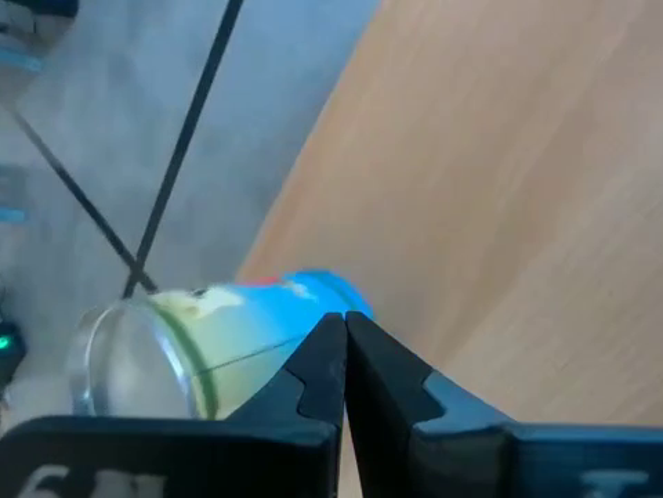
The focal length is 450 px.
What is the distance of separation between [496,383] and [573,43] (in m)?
0.12

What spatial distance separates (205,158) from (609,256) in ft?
5.43

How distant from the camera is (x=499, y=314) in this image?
16.1cm

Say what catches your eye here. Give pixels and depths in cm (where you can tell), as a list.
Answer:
- shelf [544,194]: 15.1 cm
- blue-labelled can [216,350]

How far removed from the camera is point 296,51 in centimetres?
139.8

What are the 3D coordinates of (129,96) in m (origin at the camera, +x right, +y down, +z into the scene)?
(-0.896, -0.676, 1.914)

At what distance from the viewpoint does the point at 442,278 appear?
17.2 centimetres

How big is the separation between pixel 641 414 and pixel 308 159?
0.15 meters

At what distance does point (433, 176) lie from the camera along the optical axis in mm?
172

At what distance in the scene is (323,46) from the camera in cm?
134.1

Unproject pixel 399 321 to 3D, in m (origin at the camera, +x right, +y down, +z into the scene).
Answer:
(0.027, 0.029, 0.183)

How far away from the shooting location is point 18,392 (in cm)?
273.3

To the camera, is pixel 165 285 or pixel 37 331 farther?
pixel 37 331

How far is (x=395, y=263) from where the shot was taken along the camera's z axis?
18.2 centimetres

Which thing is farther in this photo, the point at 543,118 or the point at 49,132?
the point at 49,132

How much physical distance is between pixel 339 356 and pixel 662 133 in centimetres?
11.9

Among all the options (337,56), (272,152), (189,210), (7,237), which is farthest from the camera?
(7,237)

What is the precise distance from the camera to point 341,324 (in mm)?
96
